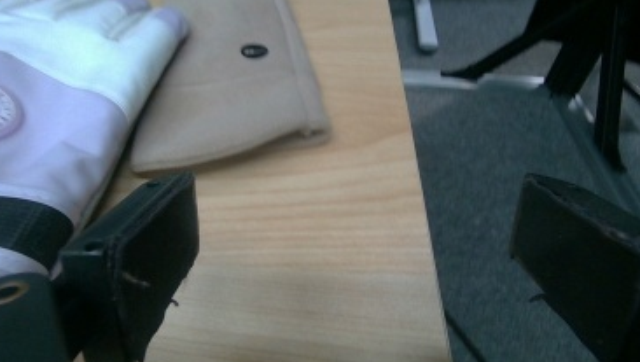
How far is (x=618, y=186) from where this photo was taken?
1045 millimetres

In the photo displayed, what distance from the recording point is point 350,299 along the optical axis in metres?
0.125

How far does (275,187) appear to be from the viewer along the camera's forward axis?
0.157 meters

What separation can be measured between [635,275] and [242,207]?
12.1 cm

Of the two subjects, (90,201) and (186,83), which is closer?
(90,201)

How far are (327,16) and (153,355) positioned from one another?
231 millimetres

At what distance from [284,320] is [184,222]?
0.053 metres

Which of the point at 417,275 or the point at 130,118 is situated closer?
the point at 417,275

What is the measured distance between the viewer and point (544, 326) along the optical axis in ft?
2.647

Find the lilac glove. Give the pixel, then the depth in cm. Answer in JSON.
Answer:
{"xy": [0, 123], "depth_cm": 13.0}

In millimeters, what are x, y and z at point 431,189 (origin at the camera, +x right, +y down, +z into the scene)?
(302, 24, 1041)

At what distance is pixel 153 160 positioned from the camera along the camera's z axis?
0.155 meters

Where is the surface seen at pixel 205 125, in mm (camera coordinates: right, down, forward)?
(-51, -25, 168)

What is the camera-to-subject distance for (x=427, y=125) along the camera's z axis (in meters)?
1.208

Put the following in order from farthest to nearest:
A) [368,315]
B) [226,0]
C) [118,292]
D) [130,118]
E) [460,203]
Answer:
[460,203] > [226,0] > [130,118] > [368,315] > [118,292]

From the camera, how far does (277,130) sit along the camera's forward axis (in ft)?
0.553

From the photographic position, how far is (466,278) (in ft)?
2.889

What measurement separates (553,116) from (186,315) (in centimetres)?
140.6
